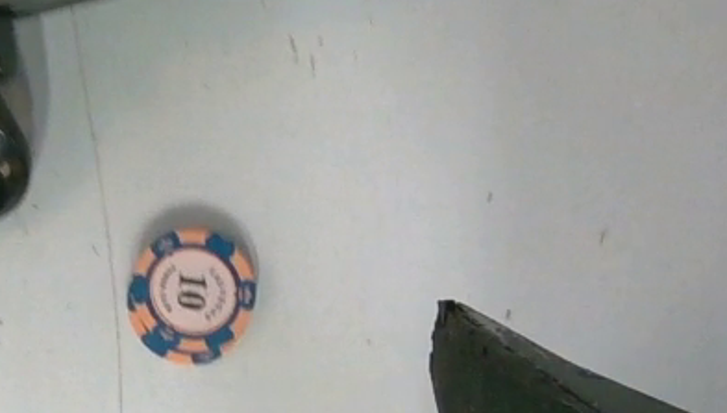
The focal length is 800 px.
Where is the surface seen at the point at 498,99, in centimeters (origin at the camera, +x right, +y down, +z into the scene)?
(3.7, -3.1, 24.4)

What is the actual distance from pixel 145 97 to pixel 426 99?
8.6 centimetres

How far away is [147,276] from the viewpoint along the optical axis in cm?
24.8

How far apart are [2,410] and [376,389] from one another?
0.428ft

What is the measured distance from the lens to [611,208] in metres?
0.249

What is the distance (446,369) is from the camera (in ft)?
0.473

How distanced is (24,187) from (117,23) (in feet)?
0.193

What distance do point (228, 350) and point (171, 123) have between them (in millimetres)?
75

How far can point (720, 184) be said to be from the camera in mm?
248

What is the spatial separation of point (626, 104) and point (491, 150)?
1.51 inches

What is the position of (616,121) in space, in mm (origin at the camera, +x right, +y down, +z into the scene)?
(70, -24, 245)

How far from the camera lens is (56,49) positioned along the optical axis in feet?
0.788

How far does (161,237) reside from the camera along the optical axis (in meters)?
0.246

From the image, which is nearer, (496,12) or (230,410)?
(496,12)

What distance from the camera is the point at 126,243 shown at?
0.824 feet

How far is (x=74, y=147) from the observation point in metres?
0.245

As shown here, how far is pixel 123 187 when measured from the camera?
0.248 meters

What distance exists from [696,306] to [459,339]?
14.0cm

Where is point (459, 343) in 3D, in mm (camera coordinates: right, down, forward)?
(15, 23, 138)
